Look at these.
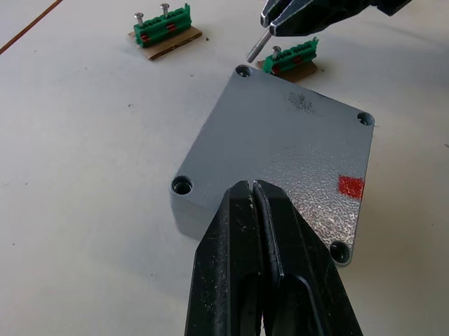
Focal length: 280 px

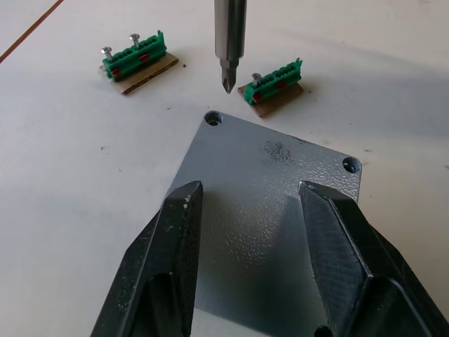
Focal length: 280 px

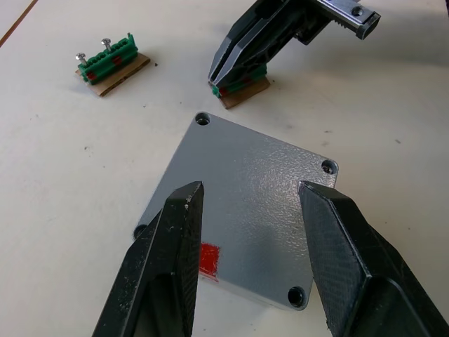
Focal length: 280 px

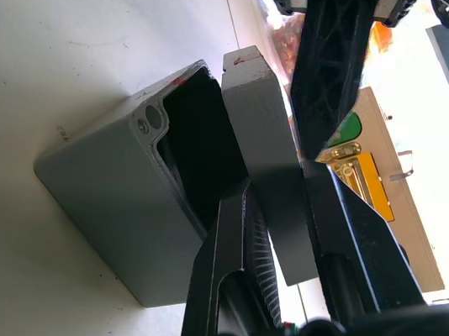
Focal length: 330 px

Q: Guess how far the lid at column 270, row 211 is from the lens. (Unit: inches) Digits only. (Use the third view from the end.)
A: 3.7
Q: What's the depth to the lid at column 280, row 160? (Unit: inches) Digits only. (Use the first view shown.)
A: 4.6
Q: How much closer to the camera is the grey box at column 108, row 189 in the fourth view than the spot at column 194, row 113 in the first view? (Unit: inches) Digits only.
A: 3.5
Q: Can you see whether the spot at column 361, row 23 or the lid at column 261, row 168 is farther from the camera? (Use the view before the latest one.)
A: spot at column 361, row 23
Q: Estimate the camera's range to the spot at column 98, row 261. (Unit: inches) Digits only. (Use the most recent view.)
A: 4.2
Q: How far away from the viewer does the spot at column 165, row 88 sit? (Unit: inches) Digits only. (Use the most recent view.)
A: 4.2
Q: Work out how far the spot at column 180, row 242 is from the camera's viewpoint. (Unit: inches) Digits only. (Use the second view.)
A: 2.4
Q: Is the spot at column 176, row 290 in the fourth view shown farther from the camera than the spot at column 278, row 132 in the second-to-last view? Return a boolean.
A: false
